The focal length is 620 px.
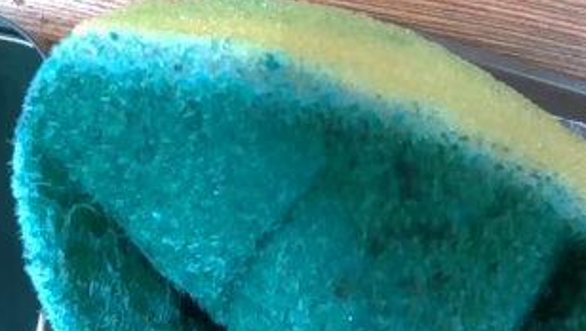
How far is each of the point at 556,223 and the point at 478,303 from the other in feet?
0.035

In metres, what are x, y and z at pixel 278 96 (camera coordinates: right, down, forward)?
(-0.001, -0.006, 0.051)

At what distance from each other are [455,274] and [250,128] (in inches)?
0.92

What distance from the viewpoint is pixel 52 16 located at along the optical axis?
0.212m

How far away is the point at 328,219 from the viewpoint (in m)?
0.056

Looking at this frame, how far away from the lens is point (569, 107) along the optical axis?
8.73 inches

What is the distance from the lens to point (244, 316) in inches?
2.45

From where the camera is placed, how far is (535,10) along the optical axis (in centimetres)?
22.2

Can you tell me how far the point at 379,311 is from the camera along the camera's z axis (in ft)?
0.195

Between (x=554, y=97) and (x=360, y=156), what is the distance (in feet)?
0.622

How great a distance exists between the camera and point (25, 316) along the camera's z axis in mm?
232

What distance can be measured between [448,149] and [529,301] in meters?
0.019

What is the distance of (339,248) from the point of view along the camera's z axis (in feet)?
0.186

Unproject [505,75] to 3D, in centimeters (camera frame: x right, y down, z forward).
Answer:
(7.3, -3.1, 21.4)

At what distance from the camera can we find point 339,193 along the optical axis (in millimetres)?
54

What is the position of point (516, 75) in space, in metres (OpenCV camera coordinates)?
(0.077, -0.031, 0.214)
